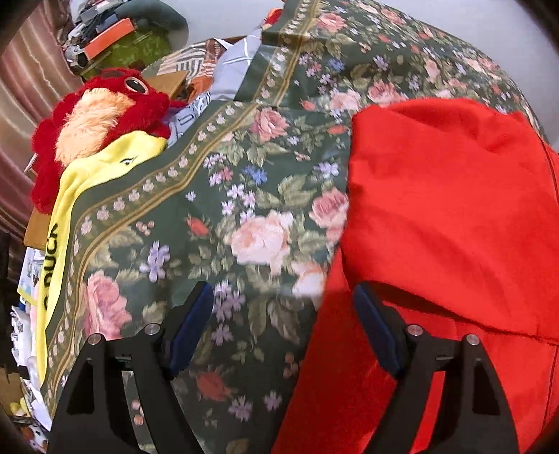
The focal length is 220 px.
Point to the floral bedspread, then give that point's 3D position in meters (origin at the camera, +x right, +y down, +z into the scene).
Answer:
(246,197), at (-0.030, -0.026, 0.194)

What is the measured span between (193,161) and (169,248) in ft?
0.344

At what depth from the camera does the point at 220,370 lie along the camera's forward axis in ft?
0.347

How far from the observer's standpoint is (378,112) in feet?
0.606

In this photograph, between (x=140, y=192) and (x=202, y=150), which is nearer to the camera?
(x=140, y=192)

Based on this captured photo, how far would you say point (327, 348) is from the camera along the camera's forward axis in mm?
109

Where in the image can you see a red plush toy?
[99, 118]

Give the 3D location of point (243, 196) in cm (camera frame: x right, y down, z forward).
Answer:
(-3.2, -2.8, 19.5)

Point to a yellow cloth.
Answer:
[66,197]

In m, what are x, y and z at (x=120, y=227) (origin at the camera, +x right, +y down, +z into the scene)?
(-0.117, 0.000, 0.132)

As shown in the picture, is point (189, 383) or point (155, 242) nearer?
point (189, 383)

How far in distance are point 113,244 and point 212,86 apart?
252 mm

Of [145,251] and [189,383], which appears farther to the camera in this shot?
[145,251]

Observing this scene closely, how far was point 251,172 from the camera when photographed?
0.685ft

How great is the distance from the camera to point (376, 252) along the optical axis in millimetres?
126

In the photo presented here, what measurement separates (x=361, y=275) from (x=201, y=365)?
0.112 metres

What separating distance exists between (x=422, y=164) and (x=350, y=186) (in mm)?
72

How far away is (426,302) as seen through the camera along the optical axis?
0.341 ft

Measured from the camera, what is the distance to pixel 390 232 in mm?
130

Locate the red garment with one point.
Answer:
[454,219]

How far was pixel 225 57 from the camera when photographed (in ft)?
0.842
